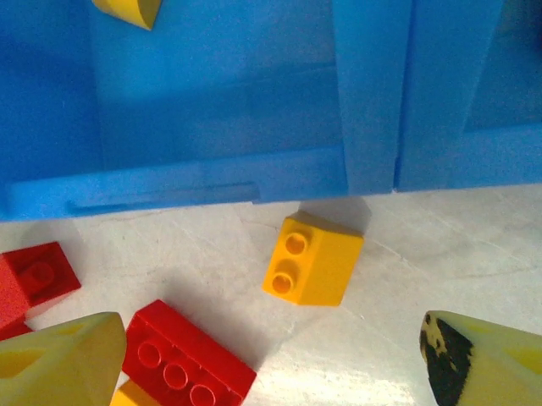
(1) Estimate how far from the lens point 287,90 is.
Solution: Estimated at 149mm.
(2) Which is the closer of the two, point 388,189 or point 126,115?
Solution: Going with point 388,189.
(3) Give me the direct distance from point 287,90 to point 79,45.
Solution: My estimate is 111mm.
(4) Q: distance between point 114,367 and point 126,115?
Solution: Best guess: 127mm.
(5) please estimate depth for point 79,45
Solution: Approximately 169mm.
(6) How far from the camera would you say point 114,367 is?
Solution: Around 88mm.
